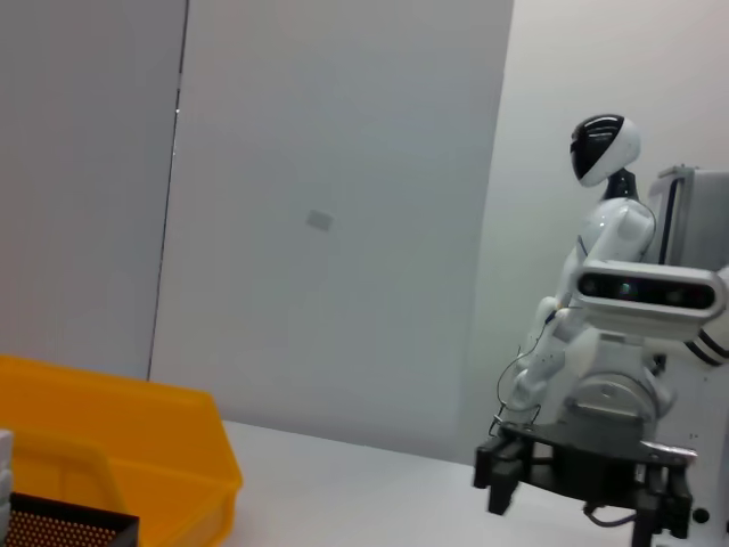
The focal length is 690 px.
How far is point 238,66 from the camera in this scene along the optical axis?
0.866 metres

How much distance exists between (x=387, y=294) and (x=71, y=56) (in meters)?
0.429

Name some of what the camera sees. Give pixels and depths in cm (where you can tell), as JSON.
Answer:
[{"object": "pen holder", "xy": [56, 530]}, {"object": "yellow bin", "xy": [136, 457], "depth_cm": 51.8}]

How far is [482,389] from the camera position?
2530mm

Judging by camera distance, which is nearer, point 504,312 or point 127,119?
point 127,119

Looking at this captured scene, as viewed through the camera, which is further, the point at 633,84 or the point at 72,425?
the point at 633,84

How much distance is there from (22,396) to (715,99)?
98.93 inches

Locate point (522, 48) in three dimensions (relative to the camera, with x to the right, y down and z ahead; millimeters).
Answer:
(591, -819, 2504)

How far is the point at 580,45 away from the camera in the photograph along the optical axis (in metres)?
2.474

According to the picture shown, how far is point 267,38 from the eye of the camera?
0.860 m

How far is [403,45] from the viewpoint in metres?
0.839

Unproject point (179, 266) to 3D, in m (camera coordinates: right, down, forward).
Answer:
(-0.227, -0.014, 0.888)

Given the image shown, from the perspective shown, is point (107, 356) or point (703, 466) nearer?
point (107, 356)

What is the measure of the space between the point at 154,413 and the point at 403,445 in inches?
15.94

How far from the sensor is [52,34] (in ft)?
2.092

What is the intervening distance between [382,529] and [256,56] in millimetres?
576

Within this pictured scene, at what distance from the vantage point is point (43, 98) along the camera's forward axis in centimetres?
63.7

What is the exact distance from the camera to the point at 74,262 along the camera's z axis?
71.6 centimetres
